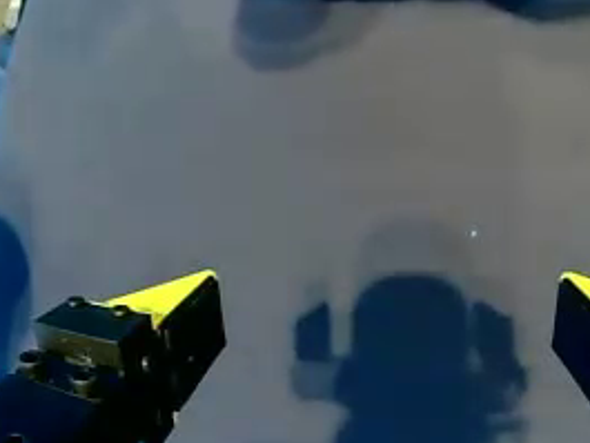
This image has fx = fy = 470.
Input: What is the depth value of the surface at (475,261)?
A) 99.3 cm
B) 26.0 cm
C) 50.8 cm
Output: B)
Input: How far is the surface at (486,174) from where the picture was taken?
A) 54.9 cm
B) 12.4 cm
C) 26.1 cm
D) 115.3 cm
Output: C)
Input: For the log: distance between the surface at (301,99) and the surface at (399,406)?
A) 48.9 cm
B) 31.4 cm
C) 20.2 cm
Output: C)
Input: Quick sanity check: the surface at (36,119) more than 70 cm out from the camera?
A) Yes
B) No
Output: B)
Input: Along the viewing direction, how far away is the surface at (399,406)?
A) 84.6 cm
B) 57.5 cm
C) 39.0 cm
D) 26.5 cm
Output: D)
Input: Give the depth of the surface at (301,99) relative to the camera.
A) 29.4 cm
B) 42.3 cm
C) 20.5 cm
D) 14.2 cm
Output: A)
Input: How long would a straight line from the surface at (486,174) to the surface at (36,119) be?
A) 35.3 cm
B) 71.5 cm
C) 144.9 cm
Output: A)
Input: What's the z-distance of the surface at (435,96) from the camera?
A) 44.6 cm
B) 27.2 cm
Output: B)
